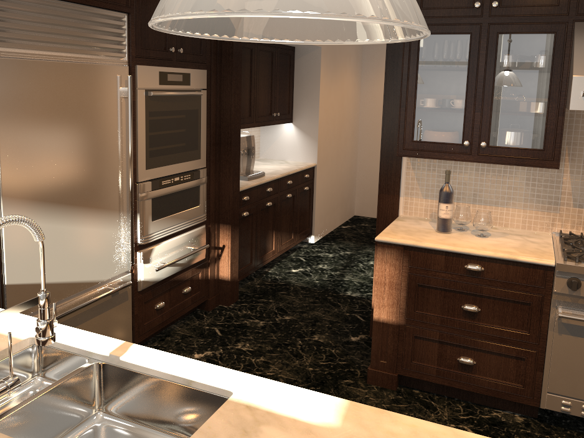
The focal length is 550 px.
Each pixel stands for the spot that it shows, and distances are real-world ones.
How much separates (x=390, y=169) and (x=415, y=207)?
0.30 metres

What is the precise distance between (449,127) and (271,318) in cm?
198

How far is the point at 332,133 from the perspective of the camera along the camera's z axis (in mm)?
6381

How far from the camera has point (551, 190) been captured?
10.9ft

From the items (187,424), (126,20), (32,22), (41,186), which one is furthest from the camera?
(126,20)

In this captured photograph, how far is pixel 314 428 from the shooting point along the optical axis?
4.65 feet

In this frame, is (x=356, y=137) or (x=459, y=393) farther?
(x=356, y=137)

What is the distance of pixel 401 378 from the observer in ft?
11.1

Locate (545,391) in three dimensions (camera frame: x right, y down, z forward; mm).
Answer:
(1328, 898, 2979)

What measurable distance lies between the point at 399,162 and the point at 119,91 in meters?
1.82

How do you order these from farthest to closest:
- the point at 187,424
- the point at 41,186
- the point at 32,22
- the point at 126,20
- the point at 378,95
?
1. the point at 378,95
2. the point at 126,20
3. the point at 41,186
4. the point at 32,22
5. the point at 187,424

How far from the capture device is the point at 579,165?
10.6ft

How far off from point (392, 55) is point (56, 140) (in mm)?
2107

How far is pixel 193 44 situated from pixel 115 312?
5.99 feet

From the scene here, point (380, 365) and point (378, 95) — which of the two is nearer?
point (380, 365)

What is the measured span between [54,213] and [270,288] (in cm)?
237

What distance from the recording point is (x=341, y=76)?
6.42 meters

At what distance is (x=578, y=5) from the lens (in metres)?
2.80

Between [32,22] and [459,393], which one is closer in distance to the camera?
[32,22]

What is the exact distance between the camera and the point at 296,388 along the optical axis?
1.59m

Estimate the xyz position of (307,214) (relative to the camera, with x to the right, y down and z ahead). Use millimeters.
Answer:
(174, -54, 6048)

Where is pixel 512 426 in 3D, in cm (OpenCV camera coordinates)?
(117, 109, 302)

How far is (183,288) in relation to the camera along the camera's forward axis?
399cm
